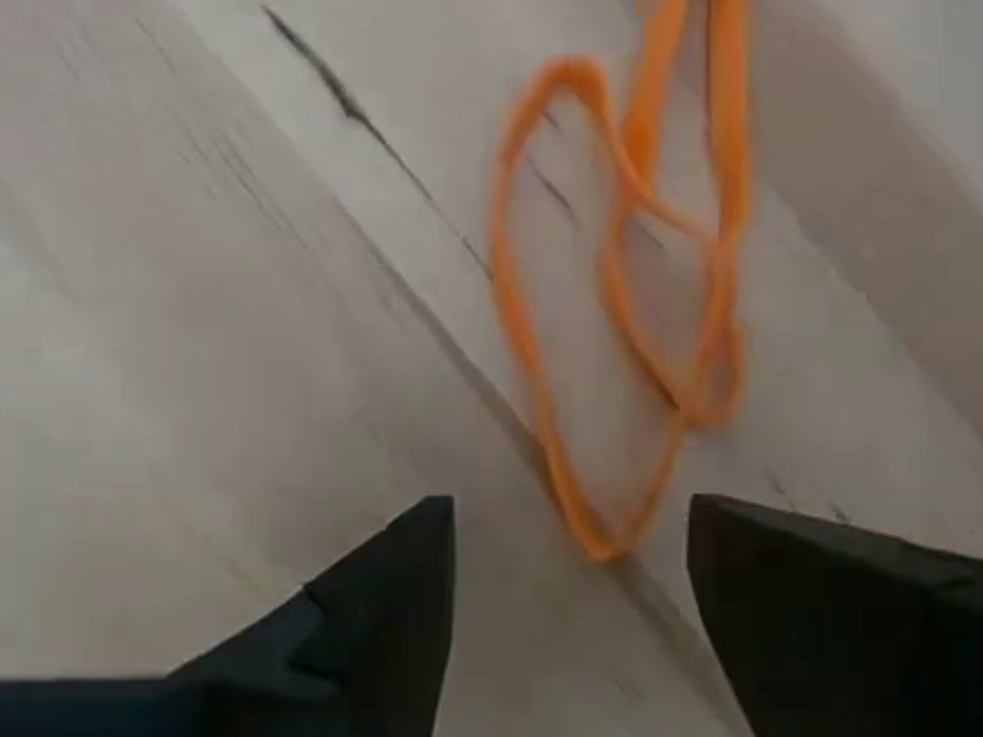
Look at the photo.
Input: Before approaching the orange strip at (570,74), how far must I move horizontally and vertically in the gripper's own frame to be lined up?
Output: 0.1 cm right; 6.3 cm up
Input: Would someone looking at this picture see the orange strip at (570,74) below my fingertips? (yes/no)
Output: no
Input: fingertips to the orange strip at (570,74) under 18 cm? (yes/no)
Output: yes
